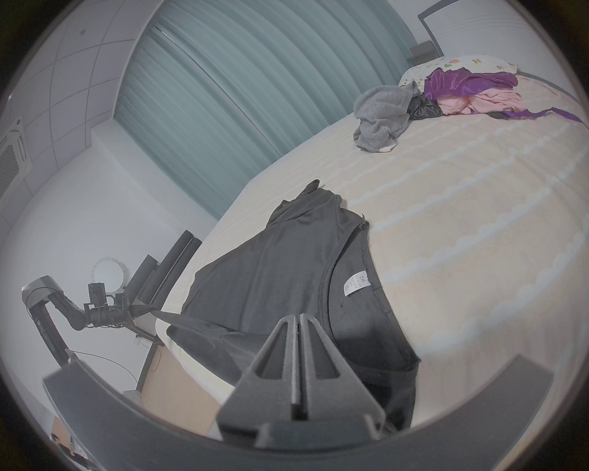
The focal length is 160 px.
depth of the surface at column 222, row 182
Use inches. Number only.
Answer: 78.4
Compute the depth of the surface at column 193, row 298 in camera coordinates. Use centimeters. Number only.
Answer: 43.6
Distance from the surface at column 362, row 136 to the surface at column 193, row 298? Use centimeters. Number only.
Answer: 68.0
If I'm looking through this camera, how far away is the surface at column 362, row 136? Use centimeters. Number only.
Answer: 34.9
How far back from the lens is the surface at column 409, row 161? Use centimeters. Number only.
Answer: 23.4
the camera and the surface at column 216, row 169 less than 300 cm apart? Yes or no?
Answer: yes
